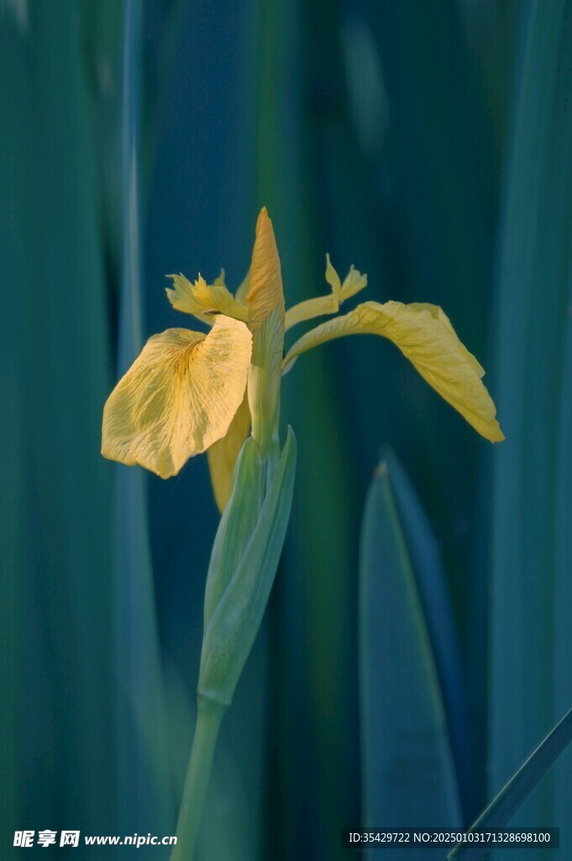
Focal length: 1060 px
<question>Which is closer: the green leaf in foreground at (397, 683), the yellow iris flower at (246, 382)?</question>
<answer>The yellow iris flower</answer>
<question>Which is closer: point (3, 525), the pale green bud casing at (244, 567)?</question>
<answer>The pale green bud casing at (244, 567)</answer>
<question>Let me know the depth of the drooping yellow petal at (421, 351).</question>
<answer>23.5 centimeters</answer>
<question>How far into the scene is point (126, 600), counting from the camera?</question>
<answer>26.4 centimeters</answer>
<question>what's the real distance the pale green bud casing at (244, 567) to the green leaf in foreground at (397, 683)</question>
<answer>5.7 centimeters</answer>
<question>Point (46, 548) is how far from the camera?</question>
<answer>26.6 centimeters</answer>
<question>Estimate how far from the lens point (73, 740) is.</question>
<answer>26.4 centimeters</answer>
